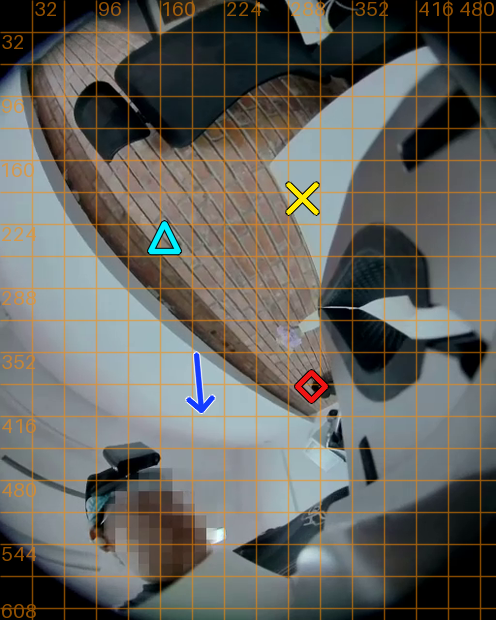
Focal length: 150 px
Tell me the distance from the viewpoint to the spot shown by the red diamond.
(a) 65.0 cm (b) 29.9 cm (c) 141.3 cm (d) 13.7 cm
c
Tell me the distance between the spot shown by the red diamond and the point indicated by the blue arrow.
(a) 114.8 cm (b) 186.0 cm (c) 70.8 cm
a
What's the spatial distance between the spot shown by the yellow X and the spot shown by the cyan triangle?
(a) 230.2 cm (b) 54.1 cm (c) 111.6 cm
b
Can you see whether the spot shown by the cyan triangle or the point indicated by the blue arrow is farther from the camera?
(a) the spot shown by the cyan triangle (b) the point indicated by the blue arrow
b
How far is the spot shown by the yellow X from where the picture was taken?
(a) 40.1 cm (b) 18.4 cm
a
